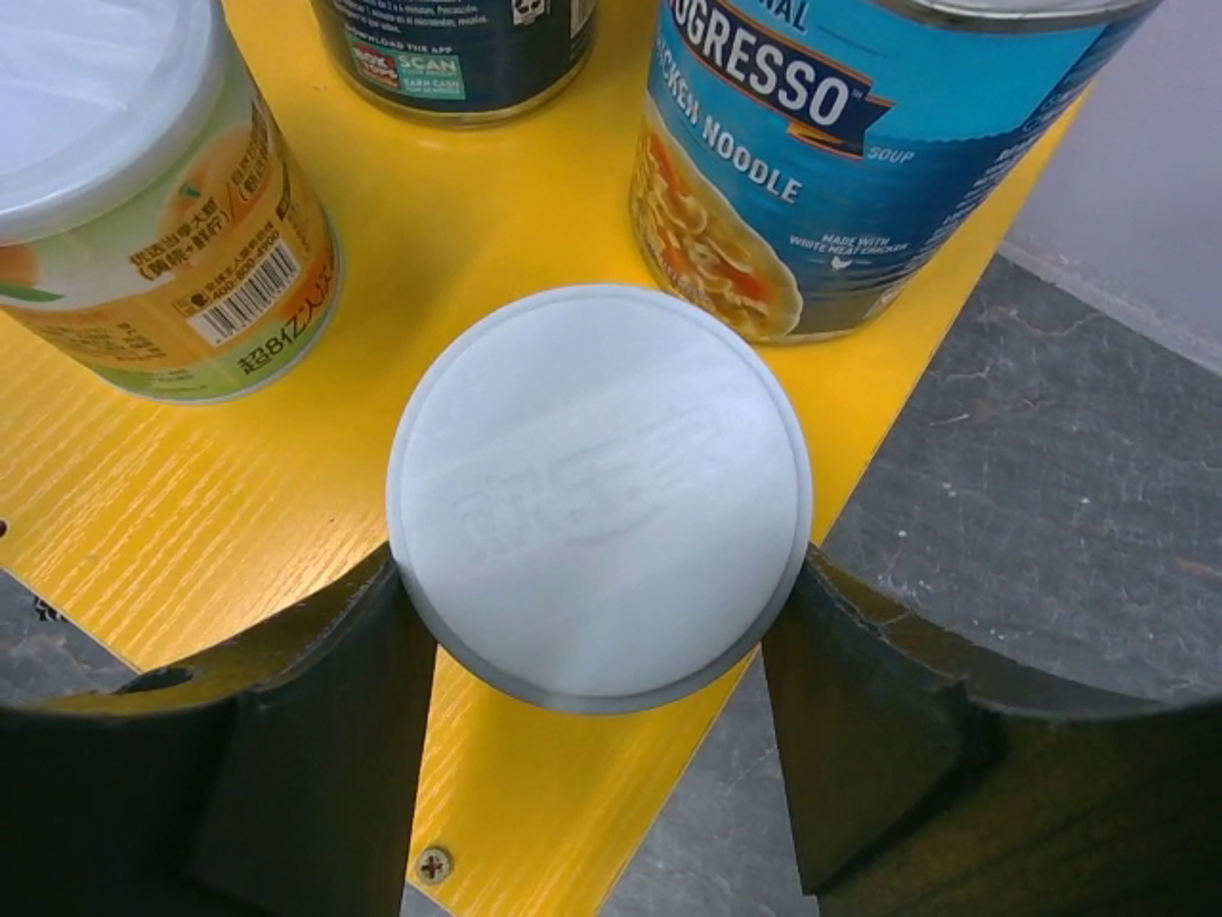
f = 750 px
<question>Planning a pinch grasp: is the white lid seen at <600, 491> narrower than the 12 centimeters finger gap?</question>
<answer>Yes</answer>
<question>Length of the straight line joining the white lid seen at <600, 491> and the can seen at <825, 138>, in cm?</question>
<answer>A straight line from the white lid seen at <600, 491> to the can seen at <825, 138> would be 7.3 centimeters long.</answer>
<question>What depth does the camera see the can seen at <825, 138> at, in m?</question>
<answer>In this image, the depth of the can seen at <825, 138> is roughly 0.128 meters.</answer>
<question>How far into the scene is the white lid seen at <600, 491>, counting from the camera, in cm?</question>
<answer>The distance between the lens and the white lid seen at <600, 491> is 11.1 centimeters.</answer>
